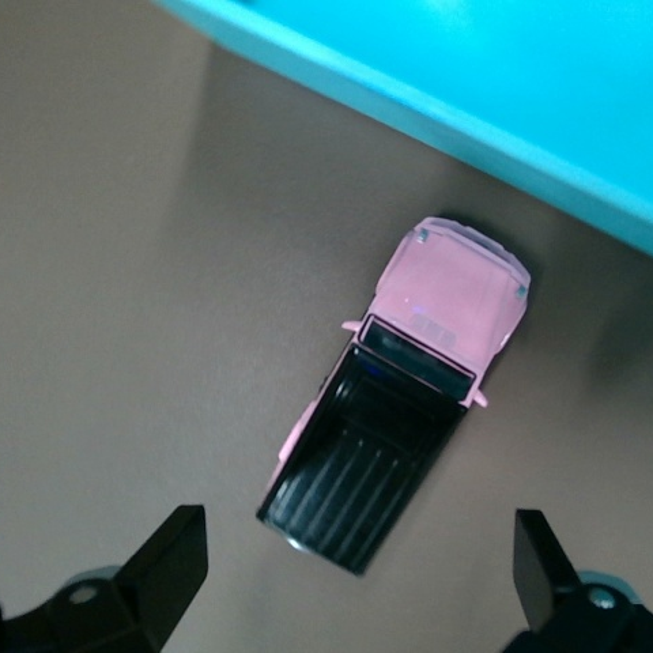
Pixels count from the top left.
- lateral and vertical fingertip move to the jeep near x=410, y=388: 1.5 centimetres right / 3.8 centimetres up.
